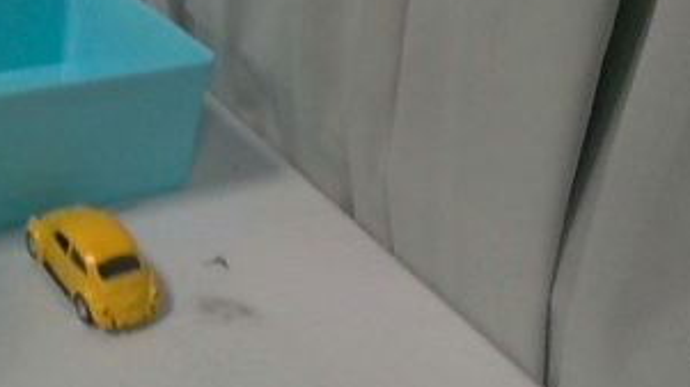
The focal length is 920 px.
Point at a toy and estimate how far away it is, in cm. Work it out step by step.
Location: (95, 264)
Opposite edges: (54, 212), (148, 322)
Span in pixels = √((148 − 54)² + (322 − 212)²) = 145 px
Physical span ≈ 8.5 cm
Depth = focal length × physical span / span in pixels = 920 × 8.5 / 145 = 53.9 cm
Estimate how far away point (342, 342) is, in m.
0.523
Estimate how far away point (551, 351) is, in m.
0.487
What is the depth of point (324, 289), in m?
0.565
